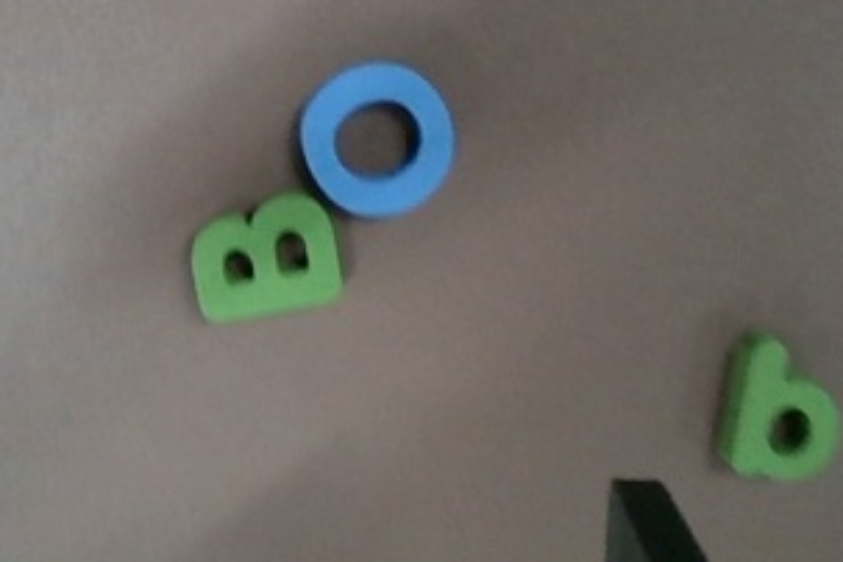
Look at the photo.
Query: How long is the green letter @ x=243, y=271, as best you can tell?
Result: 31 millimeters
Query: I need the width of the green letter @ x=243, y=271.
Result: 22 millimeters
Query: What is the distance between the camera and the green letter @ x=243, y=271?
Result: 240 millimeters
